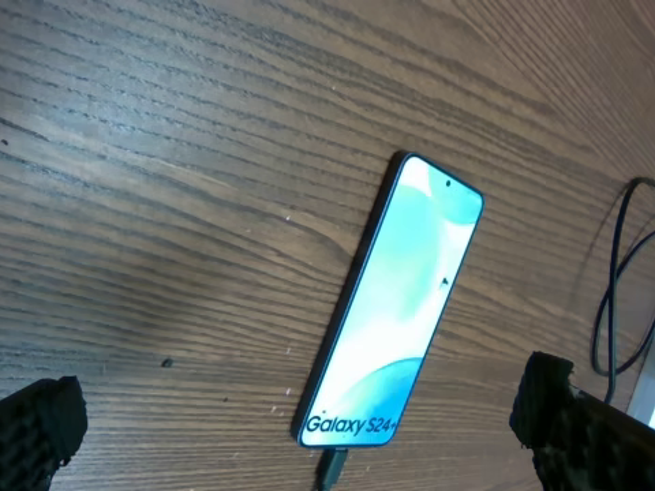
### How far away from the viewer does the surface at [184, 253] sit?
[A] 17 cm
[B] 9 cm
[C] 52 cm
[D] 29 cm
A

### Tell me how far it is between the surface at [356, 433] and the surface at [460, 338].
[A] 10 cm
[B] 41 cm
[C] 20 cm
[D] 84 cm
A

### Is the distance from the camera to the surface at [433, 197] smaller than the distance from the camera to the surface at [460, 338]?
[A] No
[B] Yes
B

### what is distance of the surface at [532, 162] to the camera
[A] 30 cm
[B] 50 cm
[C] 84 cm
A

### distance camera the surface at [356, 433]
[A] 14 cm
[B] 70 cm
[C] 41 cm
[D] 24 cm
D

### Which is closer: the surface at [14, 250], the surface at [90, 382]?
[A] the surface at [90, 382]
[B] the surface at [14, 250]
B

